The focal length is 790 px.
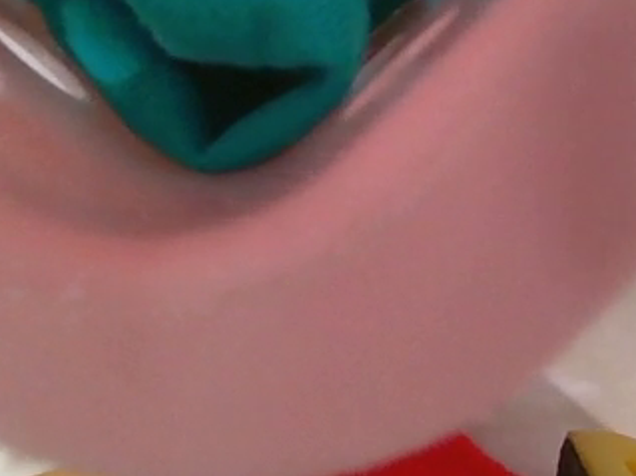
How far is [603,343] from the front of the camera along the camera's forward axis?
0.380 feet

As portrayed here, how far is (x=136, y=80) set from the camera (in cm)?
5.9

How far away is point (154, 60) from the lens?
5.9cm

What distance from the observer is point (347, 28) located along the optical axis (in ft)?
0.165

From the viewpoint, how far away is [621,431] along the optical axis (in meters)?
0.118

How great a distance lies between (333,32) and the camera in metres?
0.049

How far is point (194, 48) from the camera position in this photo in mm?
49

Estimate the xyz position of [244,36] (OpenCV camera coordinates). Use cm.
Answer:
(-0.4, -1.2, 4.8)

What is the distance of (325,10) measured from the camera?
1.93 inches

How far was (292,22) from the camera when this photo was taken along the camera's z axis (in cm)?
4.8
